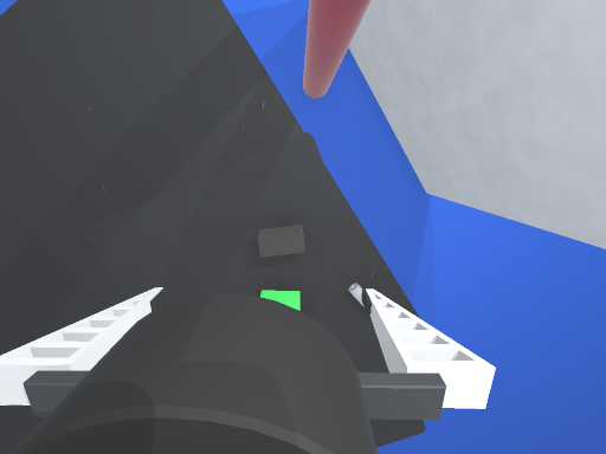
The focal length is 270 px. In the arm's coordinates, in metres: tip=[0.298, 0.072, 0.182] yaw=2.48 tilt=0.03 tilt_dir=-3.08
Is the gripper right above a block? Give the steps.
Block: pixel (281, 240)
Where the gripper would land: (285, 205)
Error right in the image ≈ -0.005 m
Error up in the image ≈ -0.044 m
Image right, in the arm's axes = (cos(yaw), sin(yaw)) = (cos(2.48), sin(2.48)) = (-0.789, 0.614)
Image up, in the arm's axes = (-sin(yaw), cos(yaw)) = (-0.614, -0.789)
Move = error right × image right + error up × image up = -0.005 × (-0.789, 0.614) + (-0.044) × (-0.614, -0.789) = (0.031, 0.032) m
New position = tip + move = (0.298, 0.072) + (0.031, 0.032) = (0.329, 0.104) m
Length of the move = √(0.031² + 0.032²) = 0.045 m
Lined up (within 0.02 m)? 0.045 ≥ 0.02, so no
